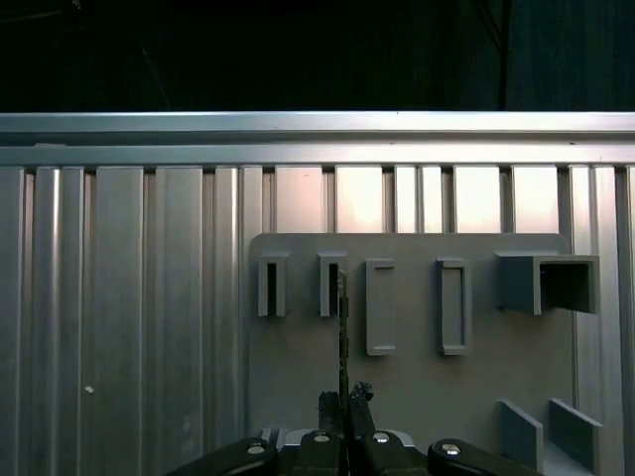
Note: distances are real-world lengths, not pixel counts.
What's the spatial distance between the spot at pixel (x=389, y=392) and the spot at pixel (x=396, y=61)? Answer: 104.5 centimetres.
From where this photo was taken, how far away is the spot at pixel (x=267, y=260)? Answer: 23.1 centimetres.
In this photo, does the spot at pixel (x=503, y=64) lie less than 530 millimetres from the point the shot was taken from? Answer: No.
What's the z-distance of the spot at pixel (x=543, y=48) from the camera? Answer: 111.3 centimetres.
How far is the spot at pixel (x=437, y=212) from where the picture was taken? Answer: 26.1 centimetres.
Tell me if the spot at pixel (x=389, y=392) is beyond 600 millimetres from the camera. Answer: No.
